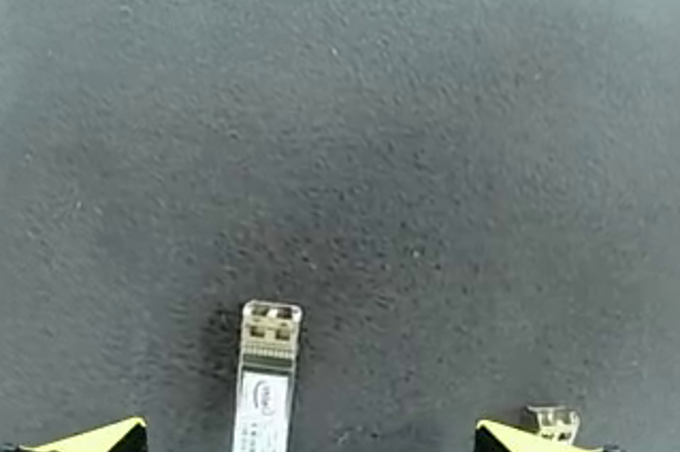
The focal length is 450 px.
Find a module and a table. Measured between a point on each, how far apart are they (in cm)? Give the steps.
Module: at (263, 433), depth ≈ 10.6 cm
Table: at (459, 62), depth ≈ 11.9 cm
Gap across the image ≈ 11.6 cm
Depth gap = 11.9 - 10.6 = 1.3 cm
Straight-line distance = sqrt(gap across the image^2 + depth gap^2) = sqrt(11.6^2 + 1.3^2) = 11.7 cm
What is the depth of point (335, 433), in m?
0.11
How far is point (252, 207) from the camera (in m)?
0.12
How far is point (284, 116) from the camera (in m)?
0.12
